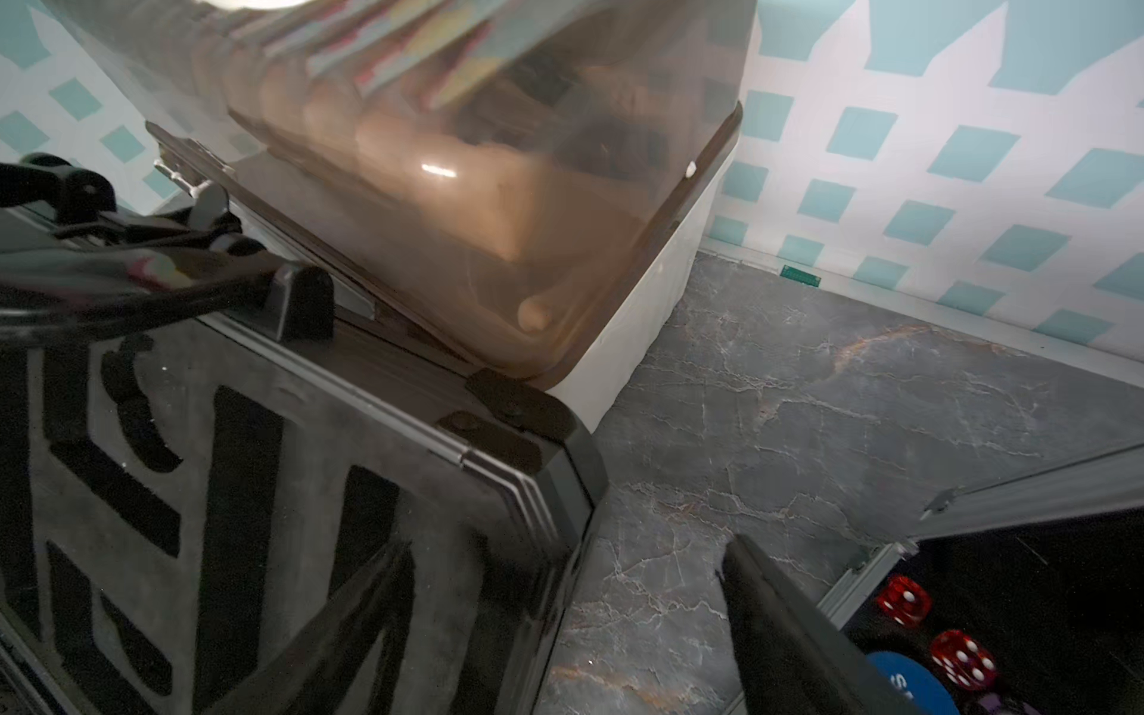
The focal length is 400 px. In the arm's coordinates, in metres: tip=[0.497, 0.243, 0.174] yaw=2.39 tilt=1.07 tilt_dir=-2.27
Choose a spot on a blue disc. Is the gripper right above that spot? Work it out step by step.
Blue disc: pixel (911, 678)
Going straight down, the gripper lands at: (565, 575)
Error right in the image ≈ 0.144 m
Error up in the image ≈ -0.024 m
Image right, in the arm's axes = (cos(yaw), sin(yaw)) = (cos(2.39), sin(2.39)) = (-0.731, 0.683)
Image up, in the arm's axes = (-sin(yaw), cos(yaw)) = (-0.683, -0.731)
Move = error right · image right + error up · image up = 0.144 · (-0.731, 0.683) + (-0.024) · (-0.683, -0.731) = (-0.089, 0.116) m
Target = tip + move = (0.497, 0.243) + (-0.089, 0.116) = (0.408, 0.359) m
Distance to move = √((-0.089)² + 0.116²) = 0.146 m
Lined up (within 0.02 m)? 0.146 ≥ 0.02, so no
